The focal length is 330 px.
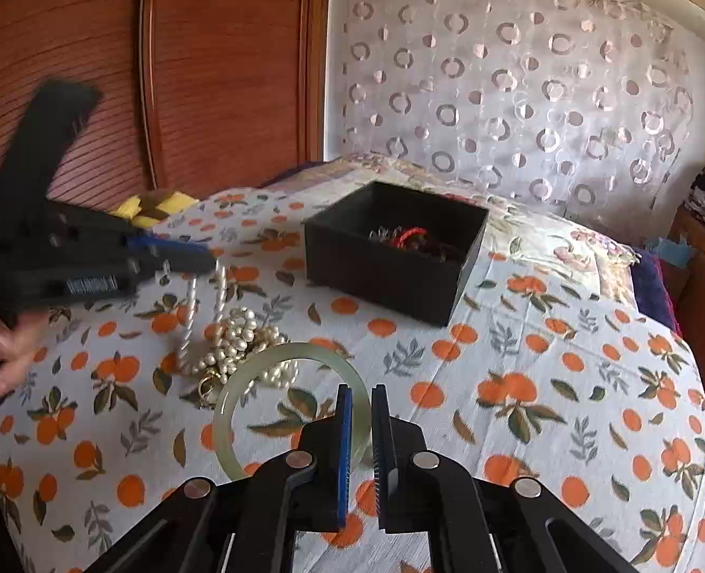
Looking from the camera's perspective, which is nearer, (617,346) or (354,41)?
(617,346)

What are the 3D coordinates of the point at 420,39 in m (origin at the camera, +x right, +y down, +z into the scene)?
(0.407, -1.563, 1.590)

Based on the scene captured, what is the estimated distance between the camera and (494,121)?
5.493 feet

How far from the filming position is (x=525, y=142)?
164.1cm

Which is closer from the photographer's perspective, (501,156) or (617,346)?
(617,346)

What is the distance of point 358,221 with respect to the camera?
325 mm

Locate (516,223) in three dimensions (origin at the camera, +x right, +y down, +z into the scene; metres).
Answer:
(0.582, -0.234, 1.055)

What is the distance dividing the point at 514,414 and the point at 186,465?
20.0 centimetres

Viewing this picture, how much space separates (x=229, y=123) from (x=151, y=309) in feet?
3.113

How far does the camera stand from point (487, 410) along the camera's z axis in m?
0.181

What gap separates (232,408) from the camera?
128mm

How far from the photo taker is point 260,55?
0.935 m

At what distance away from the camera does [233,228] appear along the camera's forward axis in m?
0.374

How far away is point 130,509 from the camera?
11.7 cm

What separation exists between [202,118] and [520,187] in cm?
178.4

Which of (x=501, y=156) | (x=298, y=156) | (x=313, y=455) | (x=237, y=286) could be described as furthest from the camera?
(x=501, y=156)

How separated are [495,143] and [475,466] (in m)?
2.039

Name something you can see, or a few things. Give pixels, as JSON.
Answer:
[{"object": "jade bangle", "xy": [236, 408]}]
